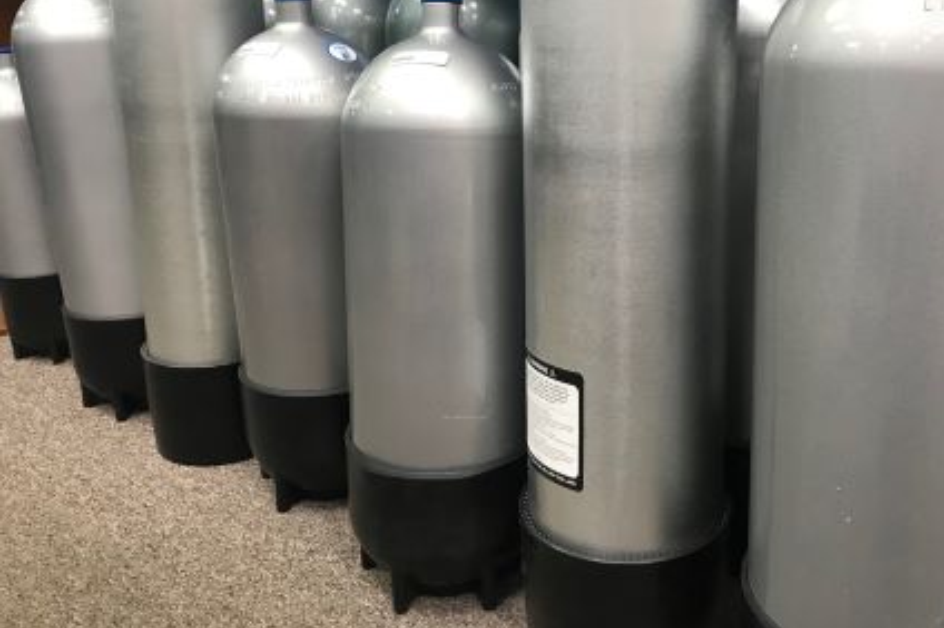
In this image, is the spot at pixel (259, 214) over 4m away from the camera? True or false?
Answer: False
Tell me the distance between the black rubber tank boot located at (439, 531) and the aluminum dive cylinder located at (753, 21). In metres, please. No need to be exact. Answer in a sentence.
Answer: I get 0.6m.
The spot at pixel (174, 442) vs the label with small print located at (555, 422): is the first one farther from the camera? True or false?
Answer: True
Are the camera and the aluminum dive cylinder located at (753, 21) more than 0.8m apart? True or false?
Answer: True
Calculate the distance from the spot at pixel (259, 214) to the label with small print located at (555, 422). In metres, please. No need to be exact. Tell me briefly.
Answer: Around 0.5m.
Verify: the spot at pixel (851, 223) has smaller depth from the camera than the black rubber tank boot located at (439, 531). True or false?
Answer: True
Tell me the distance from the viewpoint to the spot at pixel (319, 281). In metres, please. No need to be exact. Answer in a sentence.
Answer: I'd estimate 1.6m.
